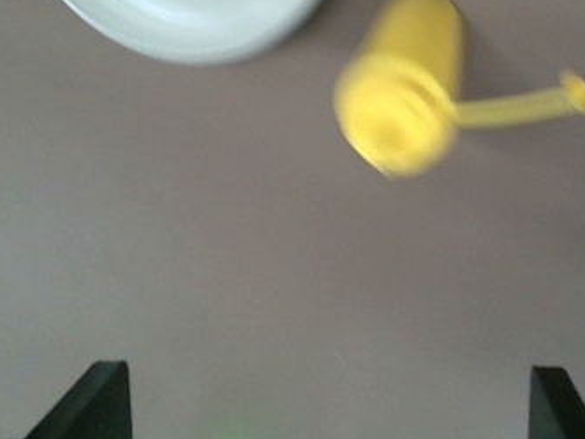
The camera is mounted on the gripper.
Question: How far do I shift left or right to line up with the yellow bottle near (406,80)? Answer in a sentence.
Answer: Lining my fingers up with the yellow bottle near (406,80) takes a sideways move of 2.2 cm to the right.

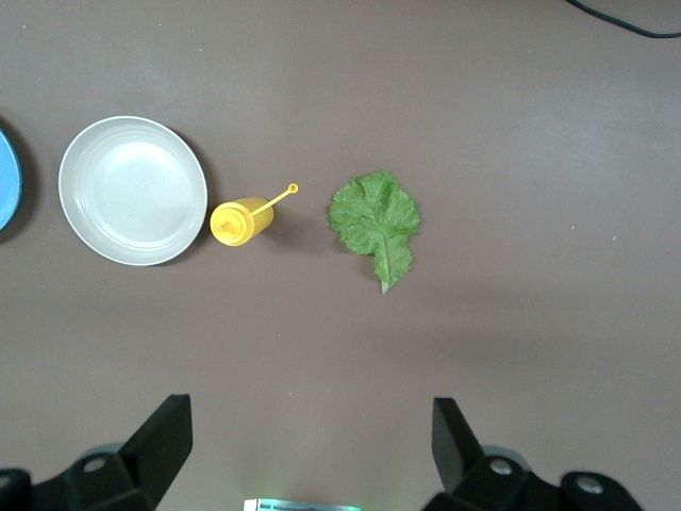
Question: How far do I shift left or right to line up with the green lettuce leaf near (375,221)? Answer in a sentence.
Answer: Lining my fingers up with the green lettuce leaf near (375,221) takes a sideways move of 5.9 cm to the right.

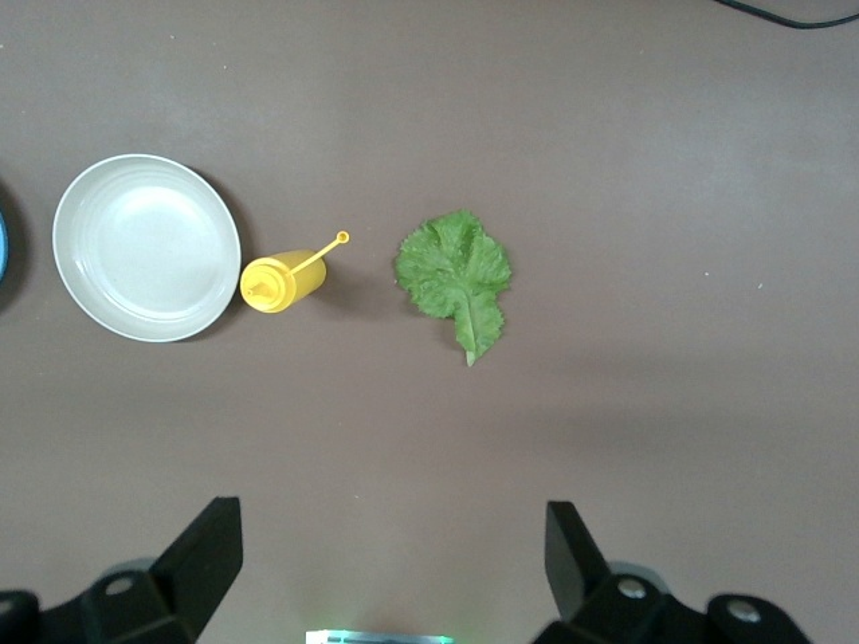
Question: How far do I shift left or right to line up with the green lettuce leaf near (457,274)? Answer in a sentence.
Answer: Lining my fingers up with the green lettuce leaf near (457,274) takes a sideways move of 4.1 cm to the right.

